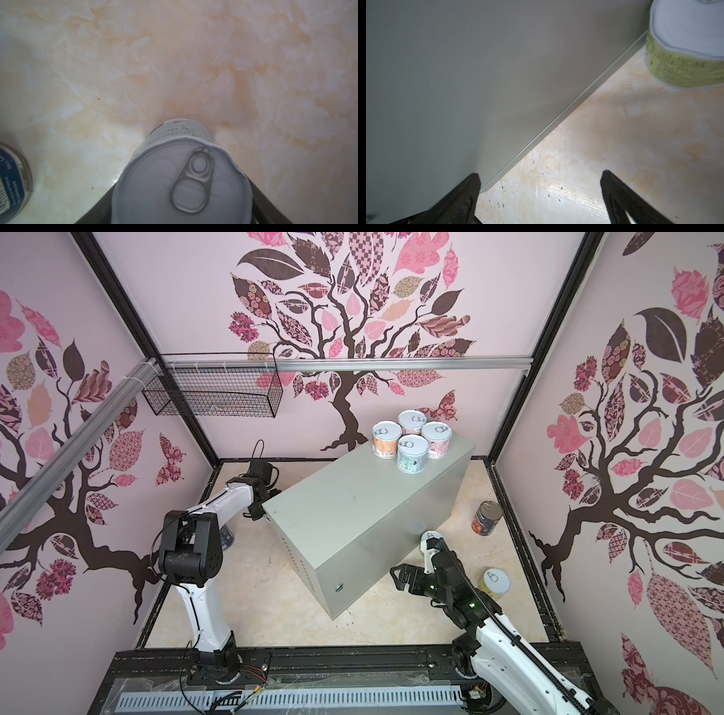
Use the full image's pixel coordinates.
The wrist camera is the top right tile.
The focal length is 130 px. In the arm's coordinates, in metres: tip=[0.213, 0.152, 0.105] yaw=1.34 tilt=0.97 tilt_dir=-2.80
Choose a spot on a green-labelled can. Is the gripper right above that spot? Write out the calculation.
Green-labelled can: pixel (685, 64)
Where the gripper would land: (582, 163)
Error right in the image ~ 0.101 m
Error up in the image ~ 0.073 m
Image right, in the arm's axes = (cos(yaw), sin(yaw)) = (cos(1.34), sin(1.34)) = (0.229, 0.973)
Image up, in the arm's axes = (-sin(yaw), cos(yaw)) = (-0.973, 0.229)
Move = error right * image right + error up * image up = 0.101 * (0.229, 0.973) + 0.073 * (-0.973, 0.229) = (-0.048, 0.115) m
New position = tip + move = (0.213, 0.152) + (-0.048, 0.115) = (0.165, 0.267) m
Distance to move = sqrt((-0.048)**2 + 0.115**2) = 0.125 m
Lined up (within 0.02 m)? 0.125 >= 0.02, so no
